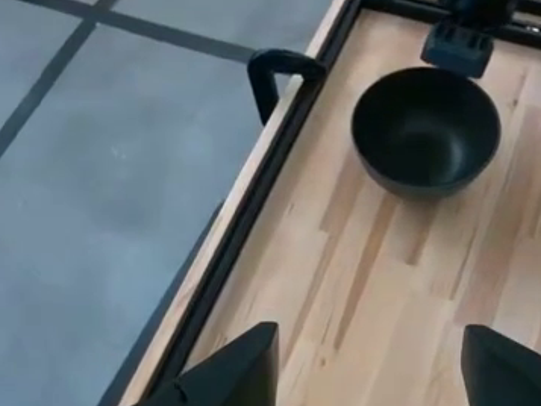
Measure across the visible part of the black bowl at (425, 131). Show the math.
Physical size ≈ 15.1 cm
Opposite edges: (352, 131), (499, 131)
Size in the image = 499 - 352 = 147 px
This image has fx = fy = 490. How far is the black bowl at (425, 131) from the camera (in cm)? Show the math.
Distance = focal length · physical size / size in the image = 490 · 15.1 / 147 = 50.3 cm
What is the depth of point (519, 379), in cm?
8.1
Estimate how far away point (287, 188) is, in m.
0.572
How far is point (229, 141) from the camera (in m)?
1.656
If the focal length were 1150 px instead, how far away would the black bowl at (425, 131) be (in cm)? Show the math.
Distance = focal length · physical size / size in the image = 1150 · 15.1 / 147 = 118.1 cm
